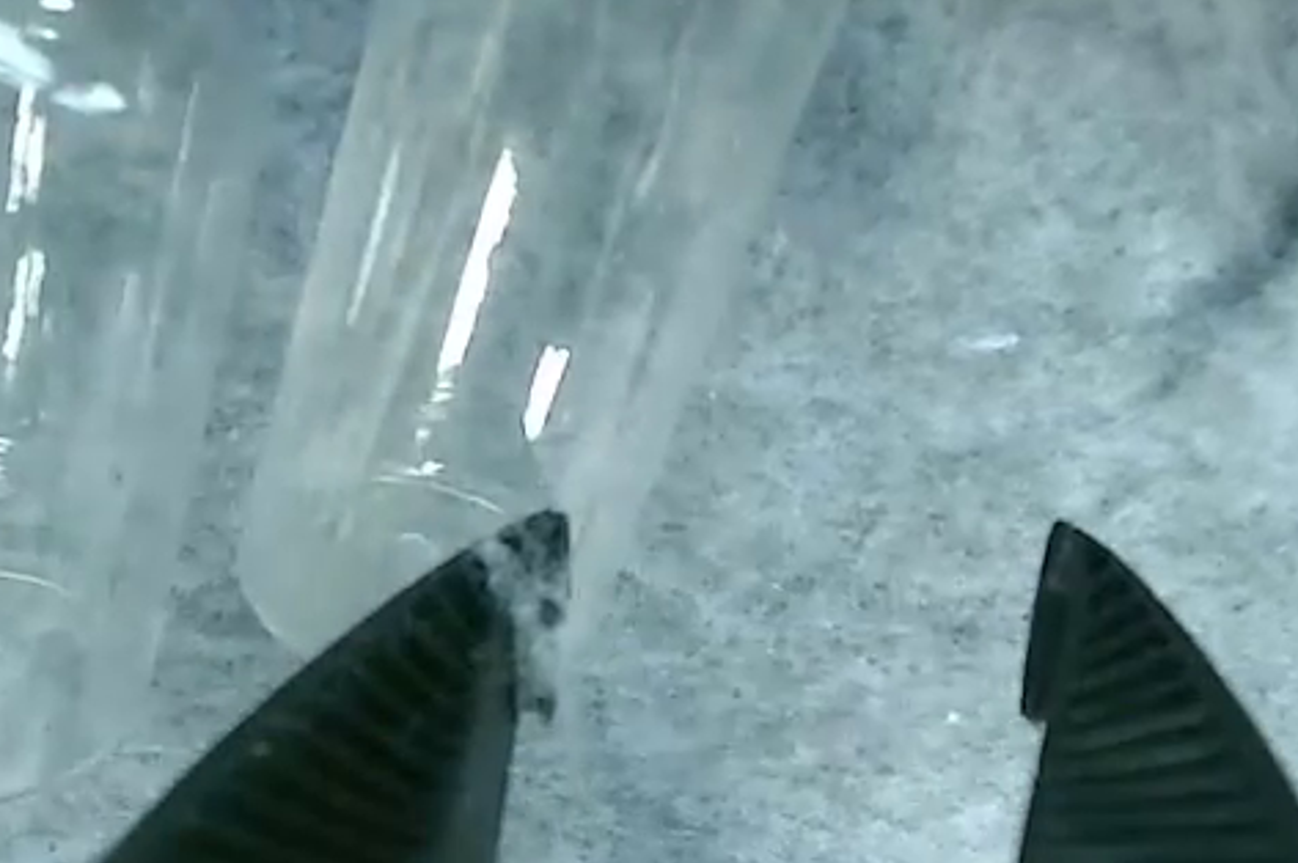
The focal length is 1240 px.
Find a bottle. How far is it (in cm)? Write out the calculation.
Pixel: (578, 133)
Opposite edges: (353, 106), (740, 255)
Apparent size = sqrt((740 - 353)**2 + (255 - 106)**2) = 415 px
Real size ~ 4.9 cm
Depth = focal length * real size / apparent size = 1240 * 4.9 / 415 = 14.6 cm
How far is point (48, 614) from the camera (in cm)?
17.2
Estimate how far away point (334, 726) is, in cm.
9.1
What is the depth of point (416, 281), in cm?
15.2
